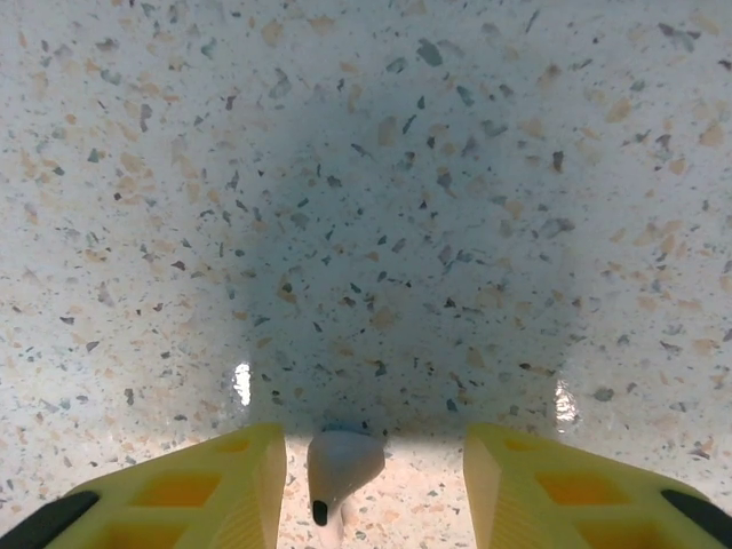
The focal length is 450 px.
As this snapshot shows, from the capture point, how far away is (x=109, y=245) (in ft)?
0.305

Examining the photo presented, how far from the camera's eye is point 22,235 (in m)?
0.095

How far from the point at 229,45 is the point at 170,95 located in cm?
1.5

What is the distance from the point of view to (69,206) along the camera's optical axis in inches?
3.61

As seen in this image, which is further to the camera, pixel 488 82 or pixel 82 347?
pixel 82 347

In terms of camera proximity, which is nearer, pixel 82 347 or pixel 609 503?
pixel 609 503

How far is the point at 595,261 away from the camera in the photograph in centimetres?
8.4

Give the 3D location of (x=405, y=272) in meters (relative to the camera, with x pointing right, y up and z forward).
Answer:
(0.007, 0.001, 0.088)

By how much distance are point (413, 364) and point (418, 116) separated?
0.049 metres

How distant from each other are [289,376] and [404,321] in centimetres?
2.8

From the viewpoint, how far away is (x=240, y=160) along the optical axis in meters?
0.085

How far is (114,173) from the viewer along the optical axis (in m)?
0.089

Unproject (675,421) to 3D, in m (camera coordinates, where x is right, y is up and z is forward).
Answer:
(0.063, -0.029, 0.090)

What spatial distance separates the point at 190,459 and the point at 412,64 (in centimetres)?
7.7

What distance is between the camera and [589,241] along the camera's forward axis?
8.3 centimetres

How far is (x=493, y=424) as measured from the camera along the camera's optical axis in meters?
0.088

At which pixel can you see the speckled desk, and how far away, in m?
[400, 229], 0.086 m

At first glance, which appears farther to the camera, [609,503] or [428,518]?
[428,518]
